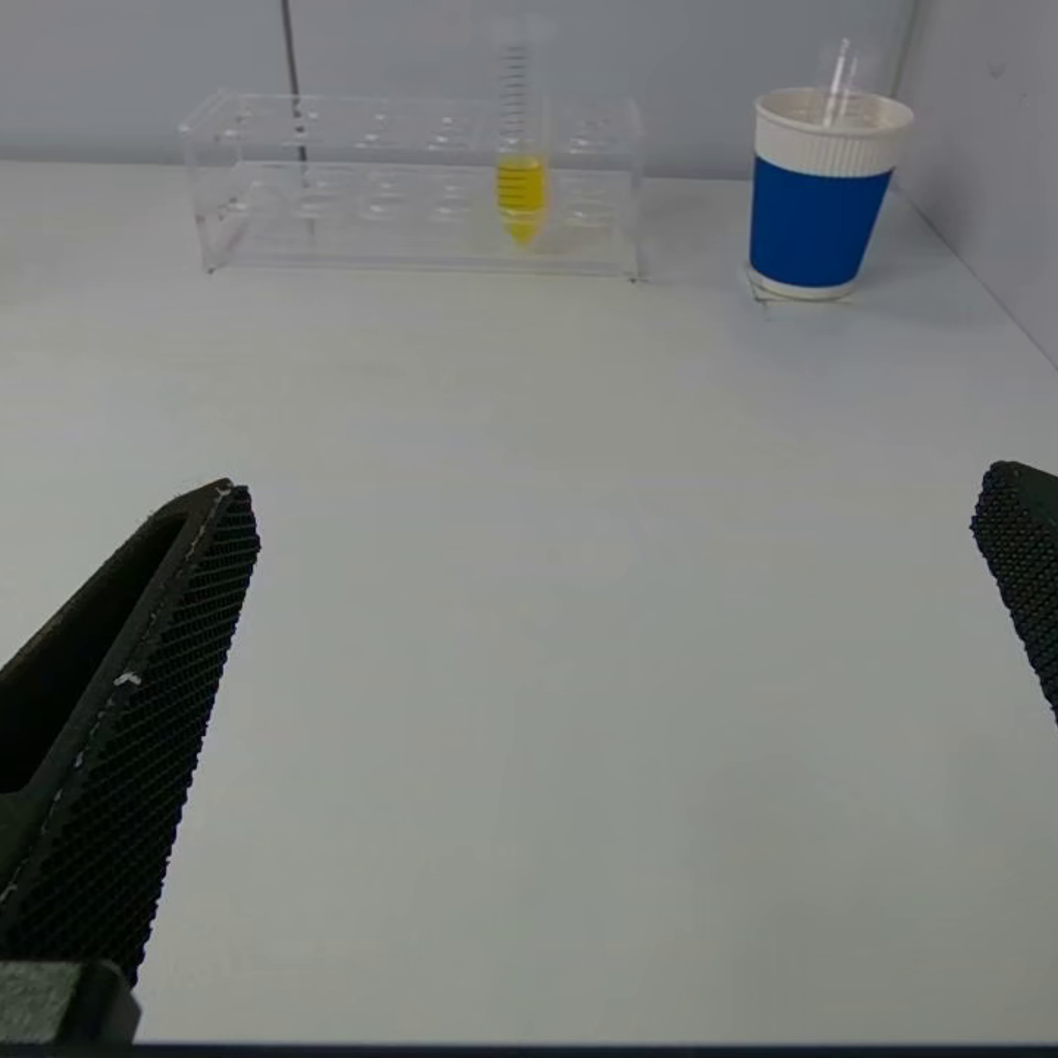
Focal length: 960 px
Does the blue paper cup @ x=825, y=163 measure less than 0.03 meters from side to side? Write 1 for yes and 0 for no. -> 0
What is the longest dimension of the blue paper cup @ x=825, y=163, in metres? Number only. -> 0.089
